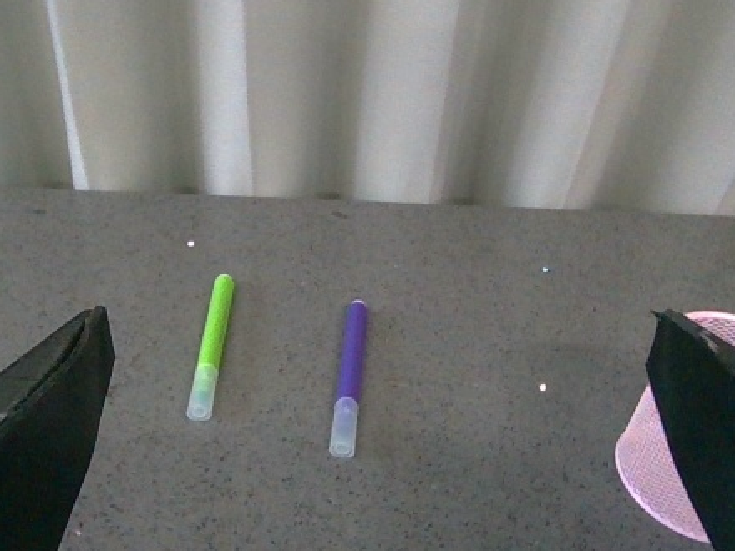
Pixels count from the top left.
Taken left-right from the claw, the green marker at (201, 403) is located 82 millimetres left.
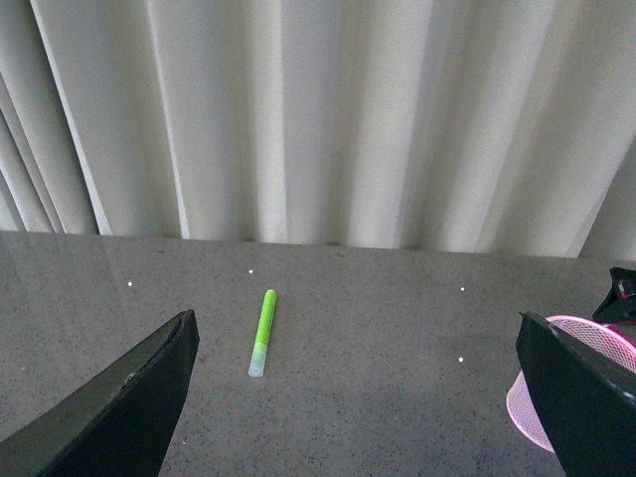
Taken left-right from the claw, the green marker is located 75 millimetres left.
